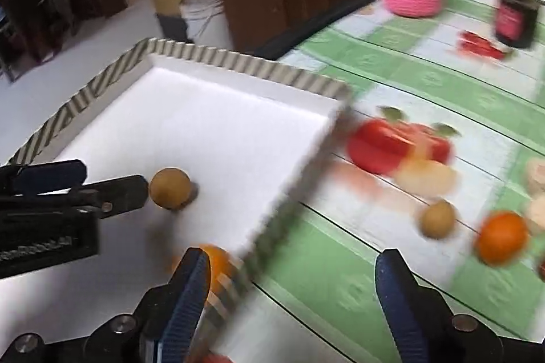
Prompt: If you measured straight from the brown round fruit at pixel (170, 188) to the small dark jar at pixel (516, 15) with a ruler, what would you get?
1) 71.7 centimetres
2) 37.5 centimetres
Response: 2)

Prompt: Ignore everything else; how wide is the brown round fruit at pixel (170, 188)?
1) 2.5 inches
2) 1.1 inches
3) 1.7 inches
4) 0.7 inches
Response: 2)

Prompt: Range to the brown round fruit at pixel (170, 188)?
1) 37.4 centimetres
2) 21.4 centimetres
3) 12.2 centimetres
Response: 2)

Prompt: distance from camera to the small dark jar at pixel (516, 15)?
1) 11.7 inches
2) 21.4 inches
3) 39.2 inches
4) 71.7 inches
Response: 1)

